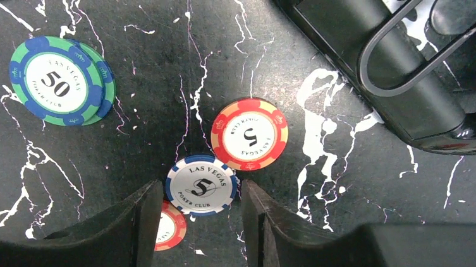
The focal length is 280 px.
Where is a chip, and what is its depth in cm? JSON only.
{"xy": [248, 130], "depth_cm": 14.1}
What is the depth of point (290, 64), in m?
0.128
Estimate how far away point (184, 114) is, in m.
0.137
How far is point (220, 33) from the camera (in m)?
0.121
